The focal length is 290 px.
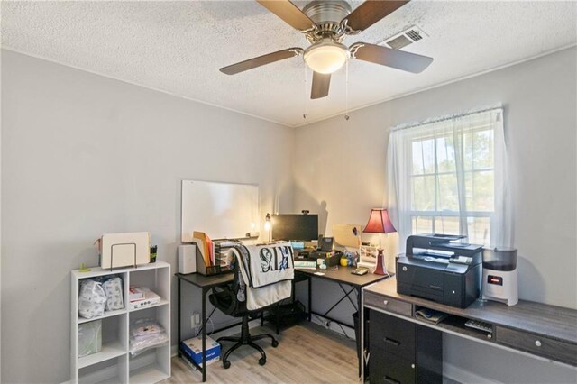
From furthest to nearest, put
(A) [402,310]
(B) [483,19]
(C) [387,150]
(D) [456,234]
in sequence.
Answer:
(C) [387,150] > (D) [456,234] > (A) [402,310] > (B) [483,19]

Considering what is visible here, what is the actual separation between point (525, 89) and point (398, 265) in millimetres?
1589

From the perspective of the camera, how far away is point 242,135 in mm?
3418

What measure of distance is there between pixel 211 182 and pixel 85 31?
1.63 meters

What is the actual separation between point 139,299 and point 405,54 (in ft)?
8.25

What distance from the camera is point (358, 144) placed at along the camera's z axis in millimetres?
3232

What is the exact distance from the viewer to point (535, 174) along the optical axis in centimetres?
210

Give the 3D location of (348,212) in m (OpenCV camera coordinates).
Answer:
(0.67, 0.23, 3.31)

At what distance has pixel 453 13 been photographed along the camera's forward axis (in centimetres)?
164

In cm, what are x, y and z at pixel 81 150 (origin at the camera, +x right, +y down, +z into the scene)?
(-163, -33, 233)

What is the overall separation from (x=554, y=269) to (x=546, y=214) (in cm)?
37

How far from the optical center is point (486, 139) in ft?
7.57

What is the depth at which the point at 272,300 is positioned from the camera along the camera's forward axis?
8.43 ft

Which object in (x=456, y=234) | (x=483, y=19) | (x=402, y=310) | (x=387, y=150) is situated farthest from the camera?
(x=387, y=150)

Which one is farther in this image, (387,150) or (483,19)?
(387,150)

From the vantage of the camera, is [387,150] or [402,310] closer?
[402,310]

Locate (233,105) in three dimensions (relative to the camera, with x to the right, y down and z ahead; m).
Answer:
(-0.59, -0.93, 3.19)

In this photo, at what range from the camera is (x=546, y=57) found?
207 cm

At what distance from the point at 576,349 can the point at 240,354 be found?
7.93ft

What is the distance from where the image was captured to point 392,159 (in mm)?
2889

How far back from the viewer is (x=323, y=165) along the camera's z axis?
3588 millimetres

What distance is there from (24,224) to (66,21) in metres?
1.40

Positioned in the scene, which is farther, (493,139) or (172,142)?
(172,142)
